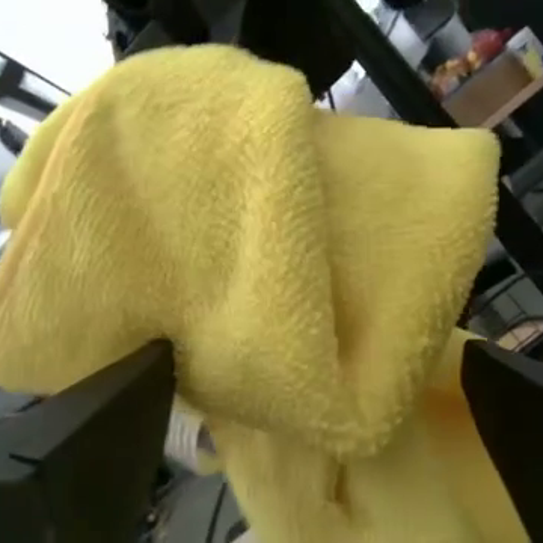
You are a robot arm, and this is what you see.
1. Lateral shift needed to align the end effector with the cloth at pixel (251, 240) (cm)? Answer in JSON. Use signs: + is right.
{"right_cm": -1.7}
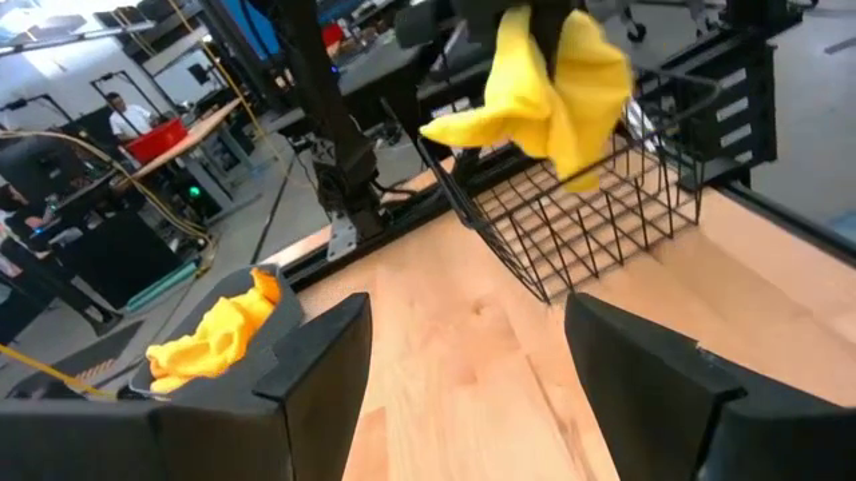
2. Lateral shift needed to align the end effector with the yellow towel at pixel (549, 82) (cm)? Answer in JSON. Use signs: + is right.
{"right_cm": 7.3}
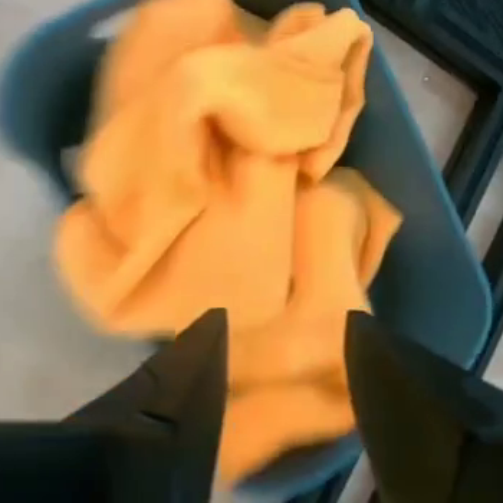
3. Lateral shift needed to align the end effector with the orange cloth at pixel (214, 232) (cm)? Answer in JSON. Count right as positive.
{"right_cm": -2.3}
